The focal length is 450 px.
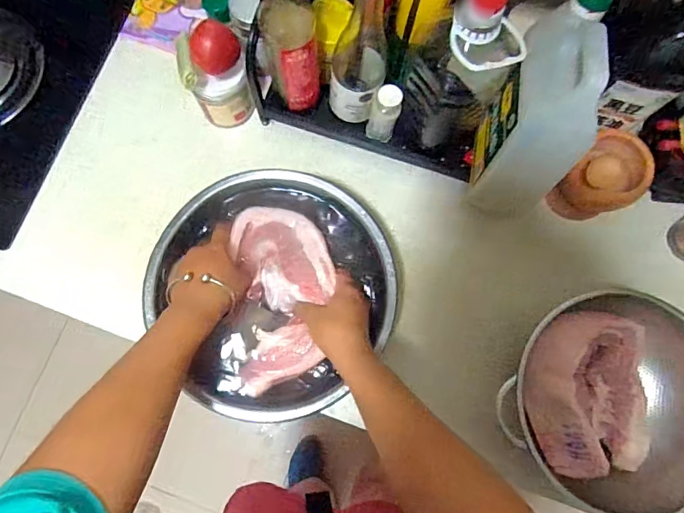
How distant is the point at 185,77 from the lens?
1.799ft

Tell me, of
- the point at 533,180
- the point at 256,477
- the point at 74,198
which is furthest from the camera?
the point at 256,477

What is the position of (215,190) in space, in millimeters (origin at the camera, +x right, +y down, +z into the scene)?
(-159, -83, 559)

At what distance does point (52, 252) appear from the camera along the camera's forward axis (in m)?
0.630

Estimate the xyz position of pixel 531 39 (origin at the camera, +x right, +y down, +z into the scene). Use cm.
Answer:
(20.2, -23.2, 48.2)

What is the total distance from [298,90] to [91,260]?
1.249 ft

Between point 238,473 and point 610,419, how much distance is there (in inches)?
41.00

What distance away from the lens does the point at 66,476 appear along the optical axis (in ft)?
1.018

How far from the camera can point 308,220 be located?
57.7 centimetres

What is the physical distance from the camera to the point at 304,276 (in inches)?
21.04

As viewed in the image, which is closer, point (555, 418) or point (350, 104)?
point (555, 418)

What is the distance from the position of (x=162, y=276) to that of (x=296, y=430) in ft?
2.996

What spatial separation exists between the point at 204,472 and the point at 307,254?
3.337 ft

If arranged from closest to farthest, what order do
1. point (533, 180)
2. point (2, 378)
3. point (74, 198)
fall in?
point (533, 180) < point (74, 198) < point (2, 378)

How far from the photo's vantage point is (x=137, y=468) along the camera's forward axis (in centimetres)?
34.9

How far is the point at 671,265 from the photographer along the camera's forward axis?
2.377ft

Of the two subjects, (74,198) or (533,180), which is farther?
(74,198)

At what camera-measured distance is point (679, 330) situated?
593 mm

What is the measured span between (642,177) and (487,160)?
20.6 cm

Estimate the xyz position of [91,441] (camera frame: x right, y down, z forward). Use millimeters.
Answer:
(-190, 140, 338)

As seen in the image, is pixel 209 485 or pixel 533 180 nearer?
pixel 533 180

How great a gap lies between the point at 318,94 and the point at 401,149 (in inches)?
5.55

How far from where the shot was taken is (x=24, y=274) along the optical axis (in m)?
0.617
